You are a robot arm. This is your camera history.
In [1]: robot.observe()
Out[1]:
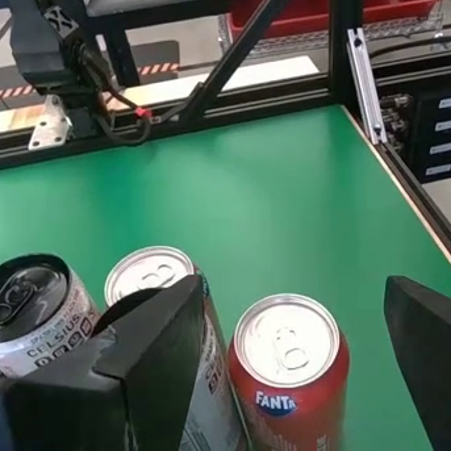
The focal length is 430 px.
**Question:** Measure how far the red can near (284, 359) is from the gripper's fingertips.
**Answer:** 11.2 cm.

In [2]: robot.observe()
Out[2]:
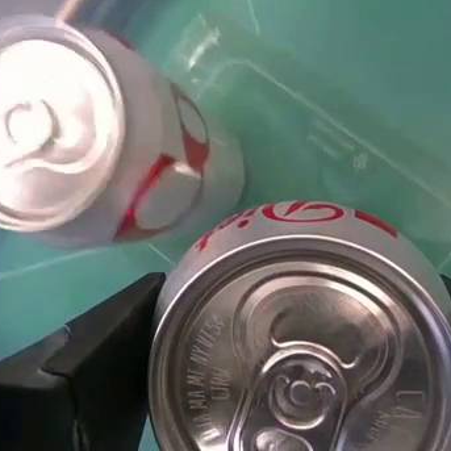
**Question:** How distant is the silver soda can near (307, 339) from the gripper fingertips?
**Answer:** roughly 3.1 cm

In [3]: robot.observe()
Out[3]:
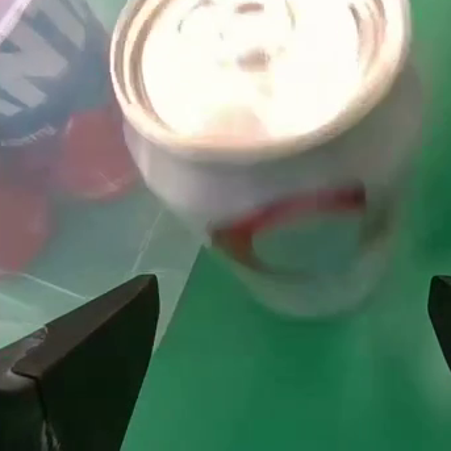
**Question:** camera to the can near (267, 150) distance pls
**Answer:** Its depth is about 7.0 cm.

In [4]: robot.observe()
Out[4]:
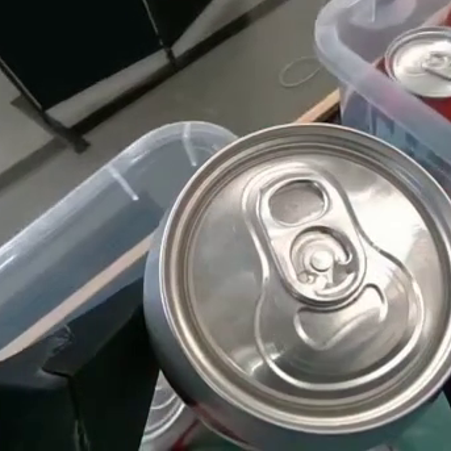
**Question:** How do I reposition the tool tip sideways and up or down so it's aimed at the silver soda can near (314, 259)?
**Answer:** Go 0.1 cm right and 2.0 cm up.

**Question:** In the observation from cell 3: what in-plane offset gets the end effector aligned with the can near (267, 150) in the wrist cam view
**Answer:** Jog 0.8 cm left and 4.2 cm up.

